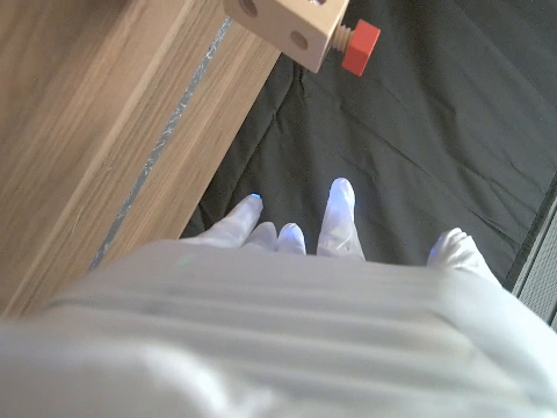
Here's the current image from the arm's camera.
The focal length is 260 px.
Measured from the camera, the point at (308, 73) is 60.9 centimeters away.
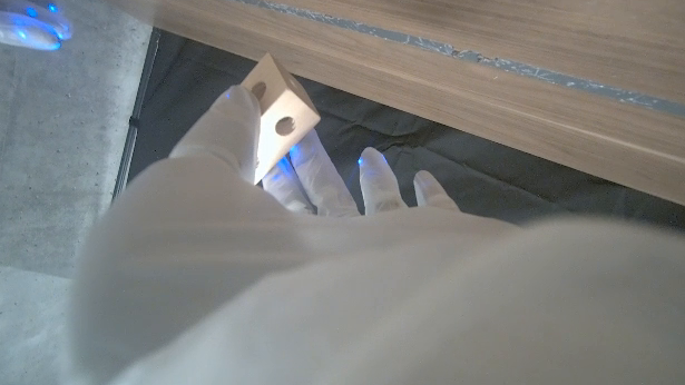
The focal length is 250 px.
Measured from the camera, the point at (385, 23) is 24.7 centimeters away.
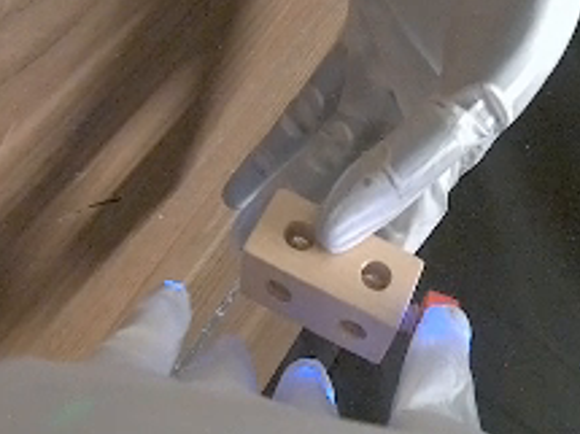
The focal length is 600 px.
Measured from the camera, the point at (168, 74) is 28.9 centimeters away.
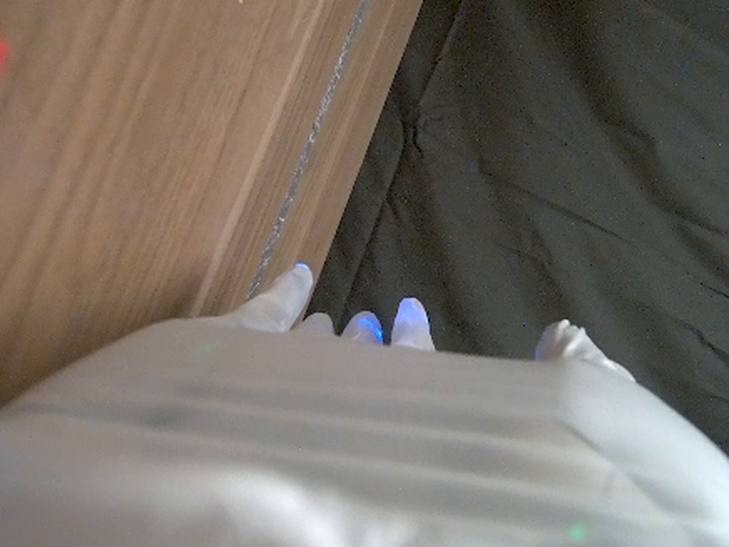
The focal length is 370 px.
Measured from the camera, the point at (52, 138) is 10.7 centimeters away.
